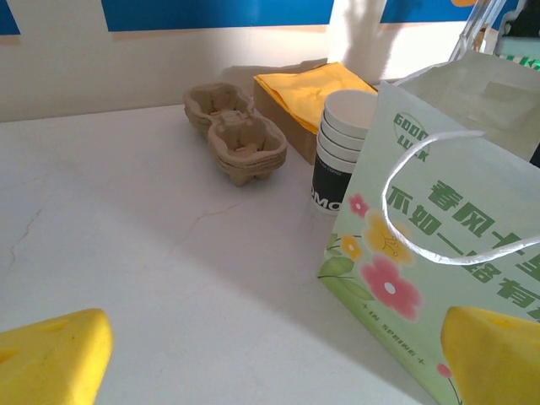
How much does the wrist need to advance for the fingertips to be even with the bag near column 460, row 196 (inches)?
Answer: ~4.7 in
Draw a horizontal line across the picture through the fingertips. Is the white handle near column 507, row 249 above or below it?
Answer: above
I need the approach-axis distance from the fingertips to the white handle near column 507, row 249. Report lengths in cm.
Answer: ~9.0 cm
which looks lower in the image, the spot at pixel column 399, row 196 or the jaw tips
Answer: the jaw tips
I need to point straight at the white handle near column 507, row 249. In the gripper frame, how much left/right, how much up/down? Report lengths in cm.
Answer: right: 13.4 cm, down: 3.4 cm
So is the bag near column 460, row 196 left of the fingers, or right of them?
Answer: right
